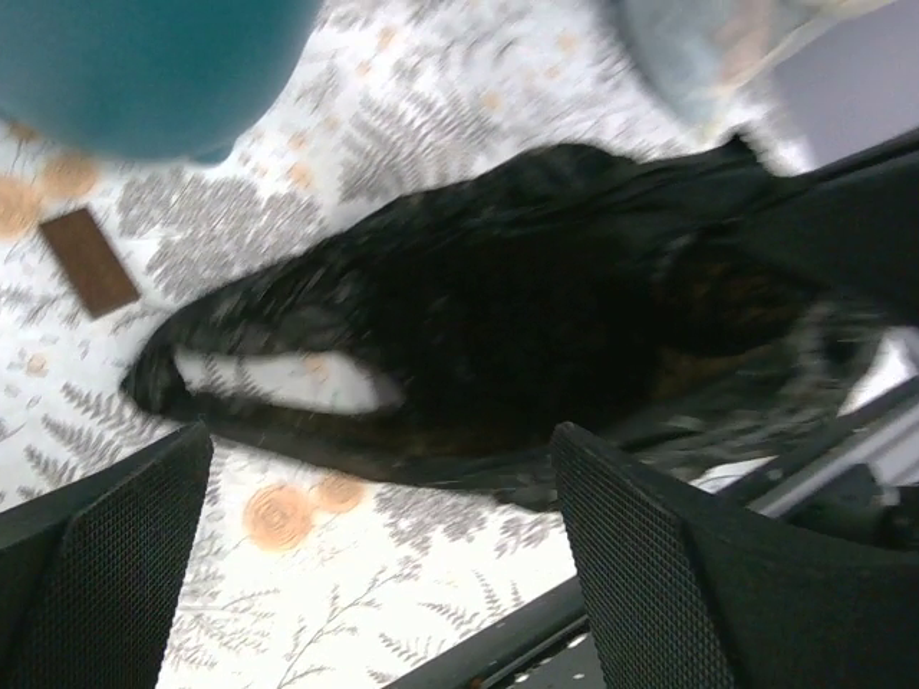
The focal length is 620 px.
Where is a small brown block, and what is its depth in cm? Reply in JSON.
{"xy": [104, 286], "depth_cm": 34.5}
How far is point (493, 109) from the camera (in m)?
0.500
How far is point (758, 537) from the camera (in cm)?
7.8
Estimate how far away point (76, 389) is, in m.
0.339
